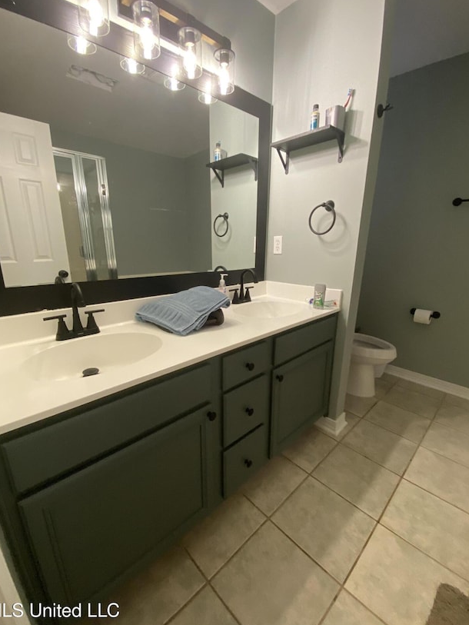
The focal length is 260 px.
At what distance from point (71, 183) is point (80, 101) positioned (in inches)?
13.1

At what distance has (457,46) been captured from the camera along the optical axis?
1.76m

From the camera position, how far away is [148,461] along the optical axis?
802mm

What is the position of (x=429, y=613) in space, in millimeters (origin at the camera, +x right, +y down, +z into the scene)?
(644, 994, 881)

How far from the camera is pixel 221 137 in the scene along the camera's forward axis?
5.06 feet

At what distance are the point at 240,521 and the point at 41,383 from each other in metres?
1.03

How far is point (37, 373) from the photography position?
2.85ft

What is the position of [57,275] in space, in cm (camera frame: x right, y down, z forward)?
(-72, -15, 106)

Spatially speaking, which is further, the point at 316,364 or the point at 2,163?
the point at 316,364

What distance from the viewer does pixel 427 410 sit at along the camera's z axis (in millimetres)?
1966

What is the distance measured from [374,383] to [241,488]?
141 cm

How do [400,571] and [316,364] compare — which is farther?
[316,364]

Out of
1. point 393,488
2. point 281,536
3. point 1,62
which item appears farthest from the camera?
point 393,488

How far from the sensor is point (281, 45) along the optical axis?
156cm

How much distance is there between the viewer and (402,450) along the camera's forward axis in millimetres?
1578

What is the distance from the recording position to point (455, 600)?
913mm

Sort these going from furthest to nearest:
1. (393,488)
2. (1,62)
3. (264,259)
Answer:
(264,259)
(393,488)
(1,62)

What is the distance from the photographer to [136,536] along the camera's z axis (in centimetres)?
83

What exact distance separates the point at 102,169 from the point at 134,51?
52 centimetres

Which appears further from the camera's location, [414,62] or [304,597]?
[414,62]

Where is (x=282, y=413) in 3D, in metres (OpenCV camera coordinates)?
(0.24, 0.51, 1.33)

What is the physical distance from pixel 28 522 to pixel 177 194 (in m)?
1.36

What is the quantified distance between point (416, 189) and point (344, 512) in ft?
7.57
